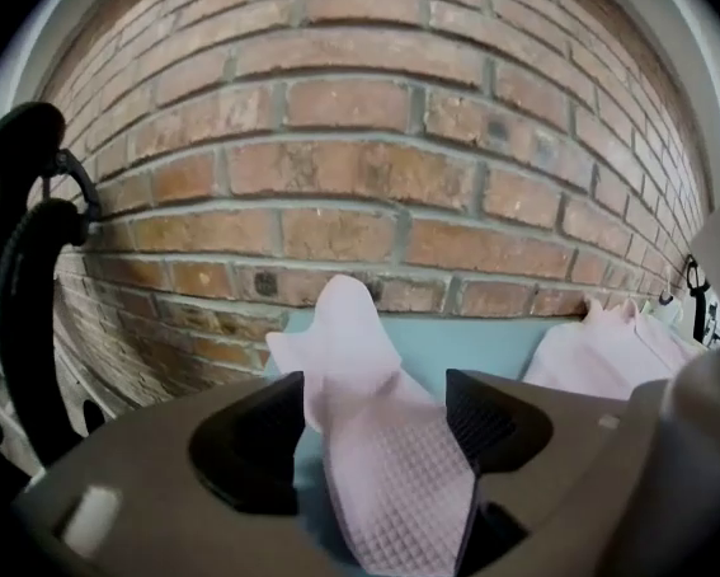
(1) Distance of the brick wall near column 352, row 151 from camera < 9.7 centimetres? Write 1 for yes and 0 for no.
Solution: 0
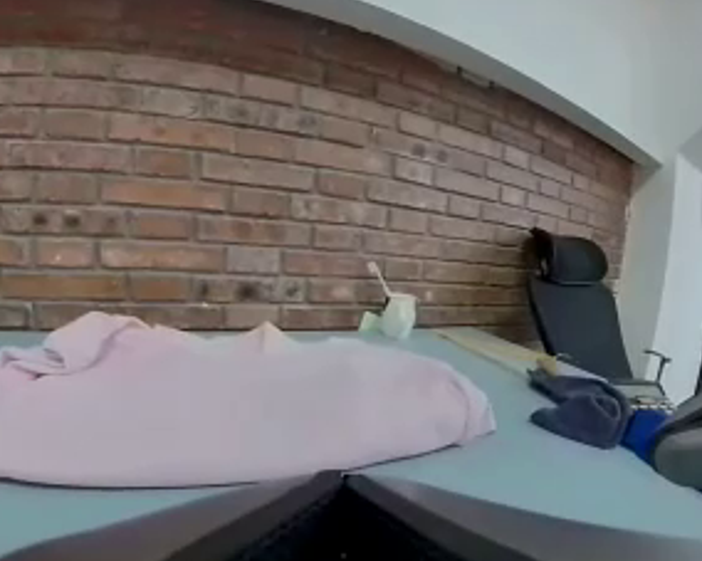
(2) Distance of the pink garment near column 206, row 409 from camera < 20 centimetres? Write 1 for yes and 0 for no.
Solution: 0
